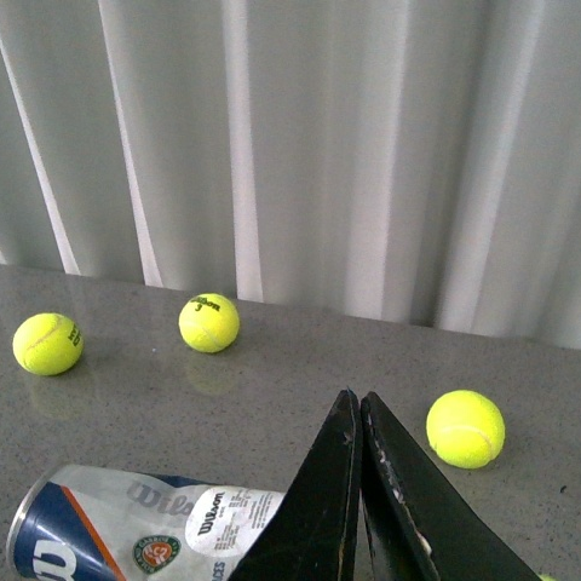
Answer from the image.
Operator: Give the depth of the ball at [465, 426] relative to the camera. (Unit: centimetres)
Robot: 41 centimetres
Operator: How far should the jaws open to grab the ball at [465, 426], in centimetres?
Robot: 7 centimetres
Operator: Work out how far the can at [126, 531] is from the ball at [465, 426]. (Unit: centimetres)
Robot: 28 centimetres
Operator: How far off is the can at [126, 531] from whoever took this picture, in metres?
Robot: 0.27 metres
